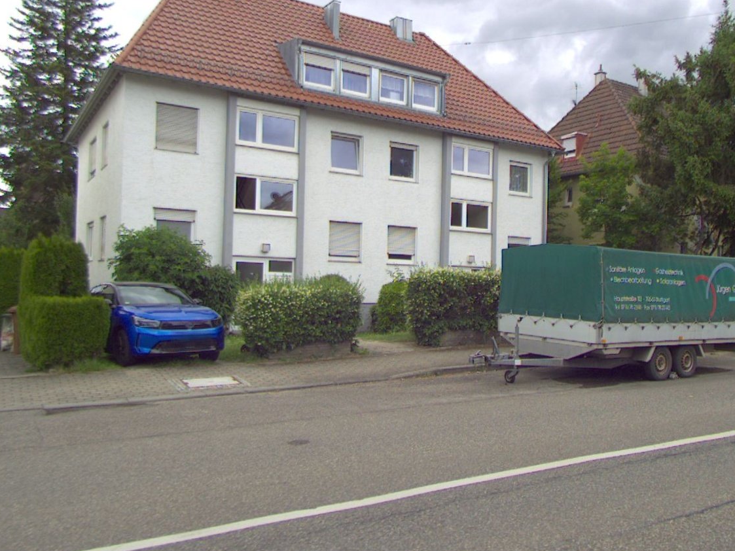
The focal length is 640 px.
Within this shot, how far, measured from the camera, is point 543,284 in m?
10.3

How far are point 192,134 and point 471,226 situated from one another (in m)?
10.3

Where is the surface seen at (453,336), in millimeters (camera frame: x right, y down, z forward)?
(1824, 1240, 13644)

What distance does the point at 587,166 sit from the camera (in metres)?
29.1

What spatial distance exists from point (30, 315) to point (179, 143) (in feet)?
30.2

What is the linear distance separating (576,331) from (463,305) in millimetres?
4693

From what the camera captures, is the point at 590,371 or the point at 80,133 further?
the point at 80,133

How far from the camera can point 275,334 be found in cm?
1142

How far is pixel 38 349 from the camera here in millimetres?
9837

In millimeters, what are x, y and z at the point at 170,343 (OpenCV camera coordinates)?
(-3185, 1052, 10479)

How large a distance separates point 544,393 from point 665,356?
10.1ft

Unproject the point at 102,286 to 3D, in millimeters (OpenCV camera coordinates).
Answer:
(-7793, 312, 19099)

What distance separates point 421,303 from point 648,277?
4.50 m

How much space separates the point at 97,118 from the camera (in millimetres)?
20566

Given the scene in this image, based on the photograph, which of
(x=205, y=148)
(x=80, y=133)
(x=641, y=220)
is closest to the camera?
(x=205, y=148)

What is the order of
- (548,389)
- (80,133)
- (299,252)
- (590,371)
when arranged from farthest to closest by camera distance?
(80,133)
(299,252)
(590,371)
(548,389)

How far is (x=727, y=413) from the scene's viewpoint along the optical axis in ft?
24.7

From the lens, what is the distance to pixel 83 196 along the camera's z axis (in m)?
23.1

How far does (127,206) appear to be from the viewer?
17429mm

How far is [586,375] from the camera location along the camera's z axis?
10719mm

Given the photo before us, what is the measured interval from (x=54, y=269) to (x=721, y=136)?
76.6ft

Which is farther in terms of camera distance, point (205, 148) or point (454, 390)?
point (205, 148)

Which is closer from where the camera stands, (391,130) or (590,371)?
(590,371)
